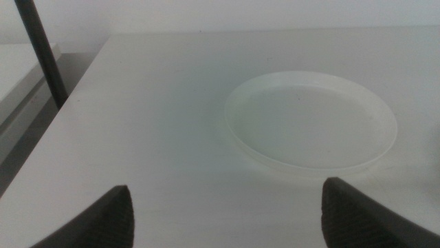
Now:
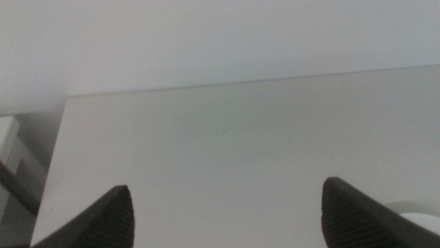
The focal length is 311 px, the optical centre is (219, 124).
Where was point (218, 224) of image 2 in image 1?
[259, 117]
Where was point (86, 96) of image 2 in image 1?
[129, 35]
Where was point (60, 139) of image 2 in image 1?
[98, 58]
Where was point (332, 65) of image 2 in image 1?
[385, 13]
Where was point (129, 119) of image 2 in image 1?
[168, 48]
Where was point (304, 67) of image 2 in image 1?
[354, 14]
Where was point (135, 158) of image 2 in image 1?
[171, 70]
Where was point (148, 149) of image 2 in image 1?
[185, 66]
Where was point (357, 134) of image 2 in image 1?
[421, 63]
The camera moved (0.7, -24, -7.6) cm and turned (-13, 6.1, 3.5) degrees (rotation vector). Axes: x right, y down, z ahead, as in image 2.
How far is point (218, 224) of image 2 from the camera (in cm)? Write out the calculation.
Match in image 1: (259, 117)
Lens distortion: small
Without the rotation = (259, 117) rotated by (13, -6.1, -3.5) degrees = (224, 44)
Parallax in y = 44 - 224 = -180 px
Pixels from centre = 44 - 124 = -80 px
Depth = (focal length * move down - pixels from centre * move ahead) / parallax = (311 * (-24) - (-80) * (-7.6)) / (-180) = (-7464 - 608) / (-180) = -8072 / (-180) = 44.8 cm
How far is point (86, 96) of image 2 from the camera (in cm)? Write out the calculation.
Match in image 1: (129, 35)
Lens distortion: small
Without the rotation = (129, 35) rotated by (13, -6.1, -3.5) degrees = (72, -46)
Parallax in y = -46 - 96 = -142 px
Pixels from centre = -46 - 124 = -170 px
Depth = (focal length * move down - pixels from centre * move ahead) / parallax = (311 * (-24) - (-170) * (-7.6)) / (-142) = (-7464 - 1292) / (-142) = -8756 / (-142) = 61.7 cm
